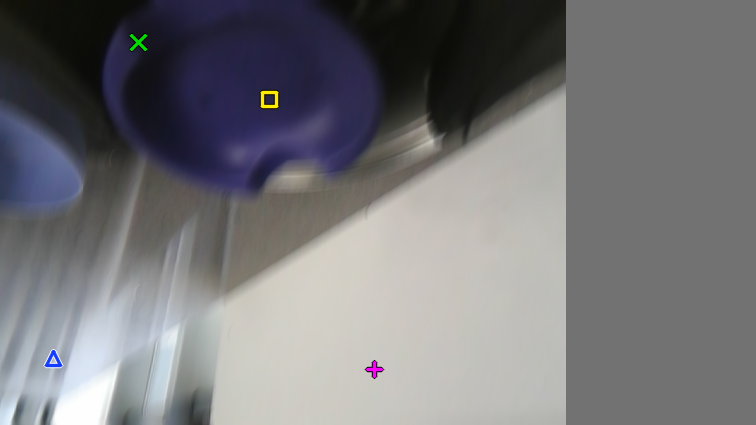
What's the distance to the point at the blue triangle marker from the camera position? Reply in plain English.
The camera sees the point at the blue triangle marker at a depth of 1094 millimeters.

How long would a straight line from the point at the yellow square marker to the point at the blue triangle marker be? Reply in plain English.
In the real scene, the point at the yellow square marker and the point at the blue triangle marker are separated by 1197 millimeters, point to point.

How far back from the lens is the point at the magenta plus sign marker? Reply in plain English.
The distance between the lens and the point at the magenta plus sign marker is 390 millimeters.

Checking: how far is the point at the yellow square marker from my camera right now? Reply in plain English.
The camera sees the point at the yellow square marker at a depth of 98 millimeters.

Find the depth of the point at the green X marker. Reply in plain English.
Relative to the camera, the point at the green X marker sits at a depth of 83 millimeters.

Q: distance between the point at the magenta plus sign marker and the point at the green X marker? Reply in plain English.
Going straight from the point at the magenta plus sign marker to the point at the green X marker covers 363 millimeters.

